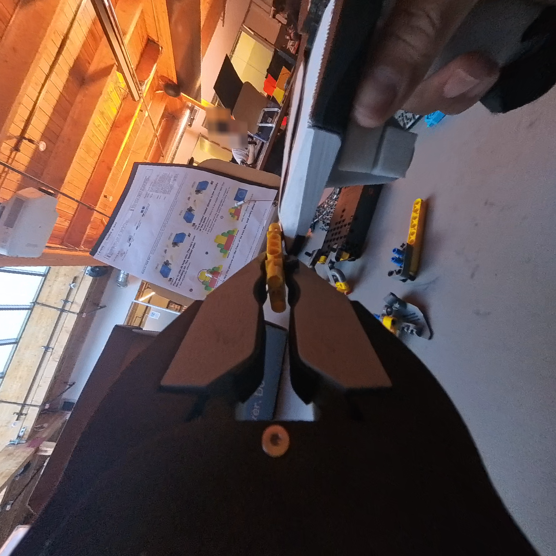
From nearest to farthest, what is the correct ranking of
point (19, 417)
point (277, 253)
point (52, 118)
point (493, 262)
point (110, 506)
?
point (110, 506) < point (277, 253) < point (493, 262) < point (52, 118) < point (19, 417)

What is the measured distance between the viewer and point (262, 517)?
40 mm

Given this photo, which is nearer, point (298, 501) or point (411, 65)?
point (298, 501)

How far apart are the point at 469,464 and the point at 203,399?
0.062m

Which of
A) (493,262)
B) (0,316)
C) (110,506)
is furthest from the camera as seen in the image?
(0,316)

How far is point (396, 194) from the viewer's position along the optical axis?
0.843 feet

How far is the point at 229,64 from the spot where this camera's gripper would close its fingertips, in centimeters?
222.9

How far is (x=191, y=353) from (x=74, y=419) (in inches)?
23.40

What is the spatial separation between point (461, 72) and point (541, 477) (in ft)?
0.597

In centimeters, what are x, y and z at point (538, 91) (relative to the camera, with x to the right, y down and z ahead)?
(13.0, -9.3, 11.6)

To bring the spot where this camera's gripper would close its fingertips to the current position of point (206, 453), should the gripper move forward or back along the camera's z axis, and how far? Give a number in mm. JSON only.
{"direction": "back", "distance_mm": 104}

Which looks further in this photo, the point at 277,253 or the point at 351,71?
the point at 277,253

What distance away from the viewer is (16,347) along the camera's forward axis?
484.9 centimetres

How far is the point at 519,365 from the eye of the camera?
11.9 cm

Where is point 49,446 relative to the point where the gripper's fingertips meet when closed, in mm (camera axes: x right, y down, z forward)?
(-4868, 3605, 4821)

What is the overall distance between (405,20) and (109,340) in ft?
2.152

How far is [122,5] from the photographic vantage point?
3.686 m

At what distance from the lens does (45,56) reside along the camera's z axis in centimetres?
284.6

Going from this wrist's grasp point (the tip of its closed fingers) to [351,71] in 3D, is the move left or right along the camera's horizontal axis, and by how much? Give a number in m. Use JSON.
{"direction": "right", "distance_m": 0.027}

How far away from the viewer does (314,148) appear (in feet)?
0.323

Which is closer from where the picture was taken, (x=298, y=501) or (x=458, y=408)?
(x=298, y=501)

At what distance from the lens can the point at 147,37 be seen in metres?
4.828

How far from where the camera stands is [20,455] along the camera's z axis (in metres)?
4.528

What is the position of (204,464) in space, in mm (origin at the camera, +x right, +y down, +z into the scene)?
(-15, 37, 46)

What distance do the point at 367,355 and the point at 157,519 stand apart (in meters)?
0.061

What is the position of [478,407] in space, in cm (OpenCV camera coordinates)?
(11.0, 7.1, 12.8)

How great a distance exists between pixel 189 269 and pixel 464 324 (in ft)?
1.568
